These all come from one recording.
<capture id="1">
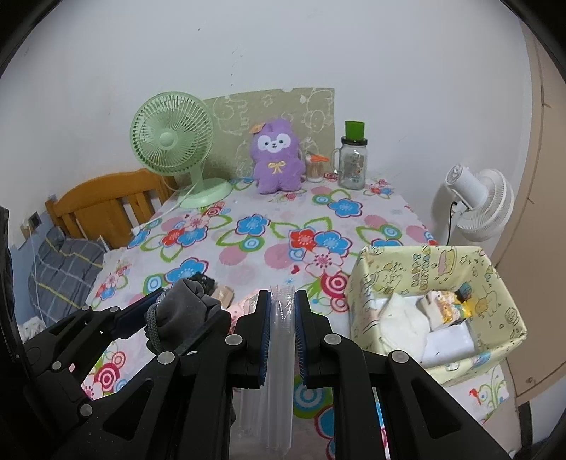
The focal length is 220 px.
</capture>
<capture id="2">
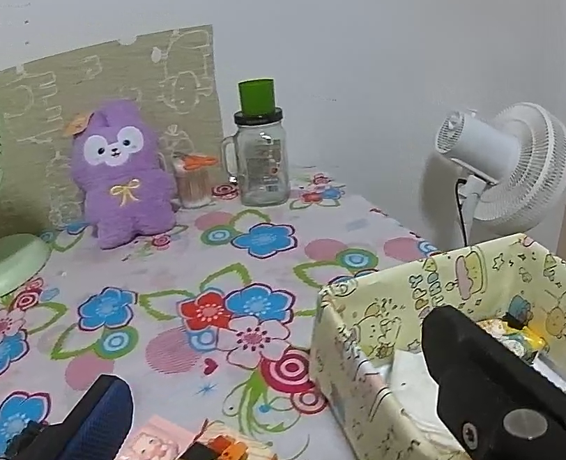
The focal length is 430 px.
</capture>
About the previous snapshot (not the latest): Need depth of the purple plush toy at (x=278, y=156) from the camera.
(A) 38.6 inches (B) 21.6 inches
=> (B)
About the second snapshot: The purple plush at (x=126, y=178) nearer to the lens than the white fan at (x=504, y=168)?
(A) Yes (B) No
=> (A)
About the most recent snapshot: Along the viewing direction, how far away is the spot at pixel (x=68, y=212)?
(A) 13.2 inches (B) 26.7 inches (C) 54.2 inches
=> (B)
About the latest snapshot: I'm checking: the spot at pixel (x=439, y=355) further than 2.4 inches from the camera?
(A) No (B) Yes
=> (B)
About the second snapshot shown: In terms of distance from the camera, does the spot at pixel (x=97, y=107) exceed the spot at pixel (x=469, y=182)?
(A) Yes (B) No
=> (B)
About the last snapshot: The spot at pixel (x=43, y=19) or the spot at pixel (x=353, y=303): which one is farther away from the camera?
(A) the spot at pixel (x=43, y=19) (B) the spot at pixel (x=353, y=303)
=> (A)
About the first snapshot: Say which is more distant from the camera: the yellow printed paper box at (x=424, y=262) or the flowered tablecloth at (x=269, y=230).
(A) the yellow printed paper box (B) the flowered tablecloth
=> (B)
